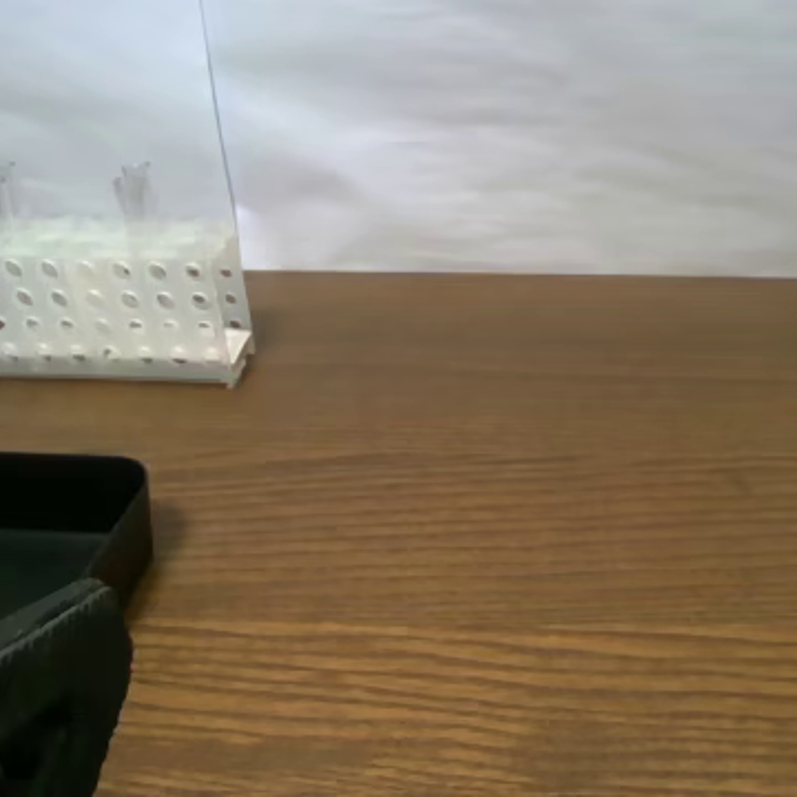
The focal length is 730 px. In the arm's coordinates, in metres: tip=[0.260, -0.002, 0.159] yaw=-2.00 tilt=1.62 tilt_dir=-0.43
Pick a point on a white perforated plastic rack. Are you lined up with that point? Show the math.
White perforated plastic rack: pixel (76, 297)
Going straight down, the gripper lands: below the image
Gap right in the image ~ -0.267 m
Gap up in the image ~ 0.326 m
Image right, in the arm's axes = (cos(yaw), sin(yaw)) = (cos(-2.00), sin(-2.00)) = (-0.416, -0.909)
Image up, in the arm's axes = (-sin(yaw), cos(yaw)) = (0.909, -0.416)
Move = gap right * image right + gap up * image up = -0.267 * (-0.416, -0.909) + 0.326 * (0.909, -0.416) = (0.407, 0.107) m
Goal = tip + move = (0.260, -0.002) + (0.407, 0.107) = (0.667, 0.105) m
Length of the move = sqrt(0.407**2 + 0.107**2) = 0.421 m
Lined up (within 0.02 m)? 0.421 >= 0.02, so no
